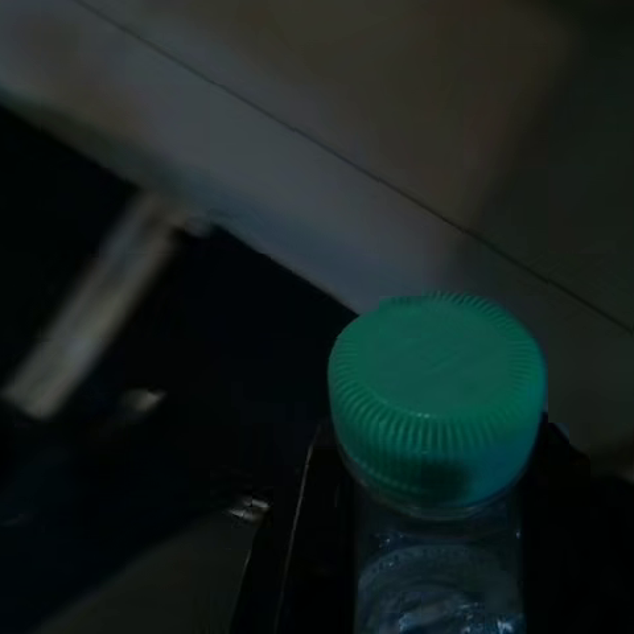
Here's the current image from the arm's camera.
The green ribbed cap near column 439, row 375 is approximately 0.027 m in width.
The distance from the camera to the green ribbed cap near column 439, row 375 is 0.066 m.
